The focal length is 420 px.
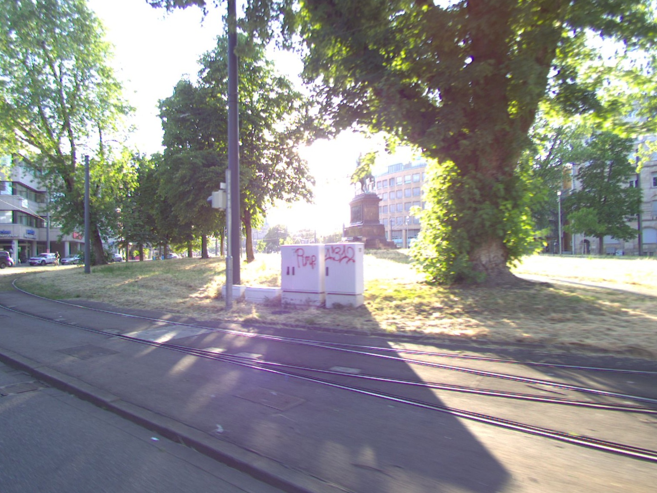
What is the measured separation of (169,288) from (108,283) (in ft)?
15.3

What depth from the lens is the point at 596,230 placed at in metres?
46.8

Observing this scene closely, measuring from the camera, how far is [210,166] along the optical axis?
2442 centimetres

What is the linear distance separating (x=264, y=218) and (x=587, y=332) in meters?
20.5

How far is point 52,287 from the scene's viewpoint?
16847mm

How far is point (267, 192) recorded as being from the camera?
23208 mm

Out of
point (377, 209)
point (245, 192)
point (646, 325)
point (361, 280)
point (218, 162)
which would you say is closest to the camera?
point (646, 325)

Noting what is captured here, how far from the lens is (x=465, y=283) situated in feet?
33.4

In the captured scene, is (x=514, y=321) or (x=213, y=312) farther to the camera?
(x=213, y=312)

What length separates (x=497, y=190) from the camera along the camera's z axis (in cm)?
969

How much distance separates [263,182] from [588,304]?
18.4 m

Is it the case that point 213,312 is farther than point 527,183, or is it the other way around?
point 527,183

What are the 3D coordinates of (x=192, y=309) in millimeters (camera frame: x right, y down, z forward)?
(-3333, 1488, 10086)

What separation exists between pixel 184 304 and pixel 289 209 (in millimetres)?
18421

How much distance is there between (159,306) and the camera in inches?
420

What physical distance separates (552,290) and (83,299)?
43.4 ft

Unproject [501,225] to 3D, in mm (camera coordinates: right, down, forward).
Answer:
(3953, -486, 10187)

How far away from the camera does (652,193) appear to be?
68.6 meters

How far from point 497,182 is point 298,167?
57.5 ft

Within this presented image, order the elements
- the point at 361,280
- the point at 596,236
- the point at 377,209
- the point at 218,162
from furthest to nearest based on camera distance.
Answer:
the point at 596,236 > the point at 377,209 > the point at 218,162 > the point at 361,280

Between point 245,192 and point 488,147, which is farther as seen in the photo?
point 245,192

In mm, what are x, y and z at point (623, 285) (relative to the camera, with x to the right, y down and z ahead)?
(7632, 1000, 11815)

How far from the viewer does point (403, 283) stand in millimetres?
11241
